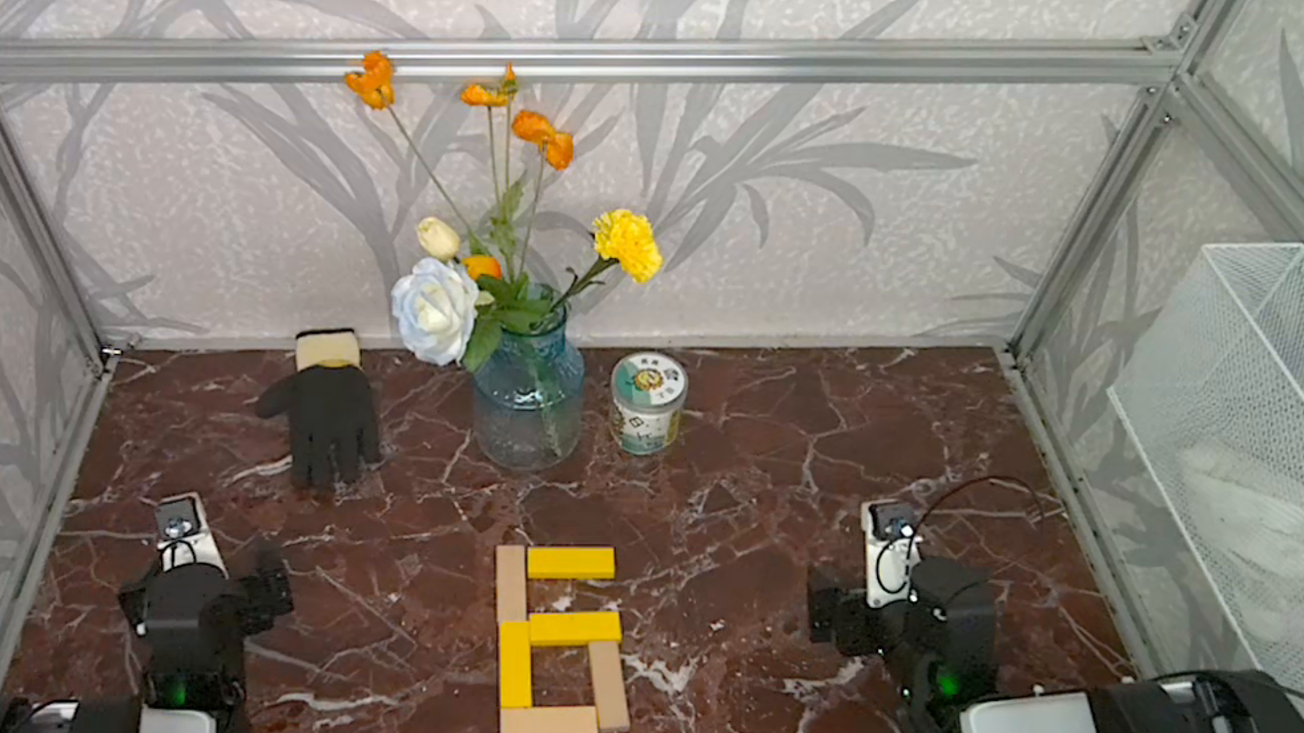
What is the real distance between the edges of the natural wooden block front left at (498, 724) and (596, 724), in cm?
9.2
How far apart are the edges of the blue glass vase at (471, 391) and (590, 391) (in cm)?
12.7
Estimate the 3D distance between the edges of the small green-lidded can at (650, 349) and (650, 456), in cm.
12.2
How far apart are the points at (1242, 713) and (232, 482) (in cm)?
92.2
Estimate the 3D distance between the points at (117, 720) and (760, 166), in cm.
87.4
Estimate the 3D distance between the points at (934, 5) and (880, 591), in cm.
57.0
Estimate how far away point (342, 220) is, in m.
1.136
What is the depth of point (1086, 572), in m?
1.039
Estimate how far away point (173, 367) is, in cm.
122.2
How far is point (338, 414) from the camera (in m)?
1.159
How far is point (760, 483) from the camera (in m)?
1.100
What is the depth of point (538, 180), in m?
1.055
